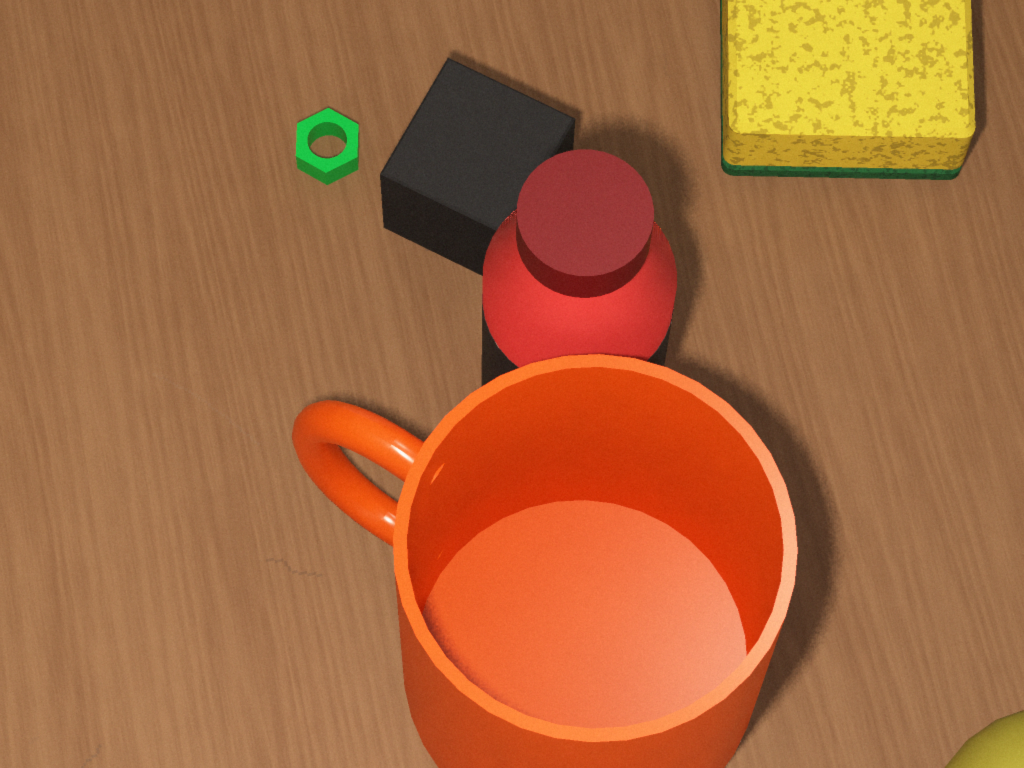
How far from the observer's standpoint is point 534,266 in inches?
27.32

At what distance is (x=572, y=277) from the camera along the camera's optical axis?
0.69 metres

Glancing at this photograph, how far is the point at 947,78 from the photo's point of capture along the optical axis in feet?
2.65

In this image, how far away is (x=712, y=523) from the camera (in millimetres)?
767

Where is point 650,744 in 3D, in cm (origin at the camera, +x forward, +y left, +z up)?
(68.6, -3.0, -7.8)

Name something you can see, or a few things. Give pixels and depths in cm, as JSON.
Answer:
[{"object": "mug", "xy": [574, 564], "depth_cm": 79.1}, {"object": "nut", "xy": [319, 129], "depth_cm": 83.0}]

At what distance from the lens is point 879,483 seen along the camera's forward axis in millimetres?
804

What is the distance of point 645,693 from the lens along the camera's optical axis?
0.78 m

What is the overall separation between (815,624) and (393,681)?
4.18 inches

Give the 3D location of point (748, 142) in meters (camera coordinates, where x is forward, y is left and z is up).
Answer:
(0.810, -0.060, 0.062)

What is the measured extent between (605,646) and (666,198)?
123 millimetres

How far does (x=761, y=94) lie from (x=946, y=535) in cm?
12.1

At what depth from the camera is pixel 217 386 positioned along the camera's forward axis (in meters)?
0.81

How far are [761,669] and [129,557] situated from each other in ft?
0.59

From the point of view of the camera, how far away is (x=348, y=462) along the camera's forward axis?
2.503 feet
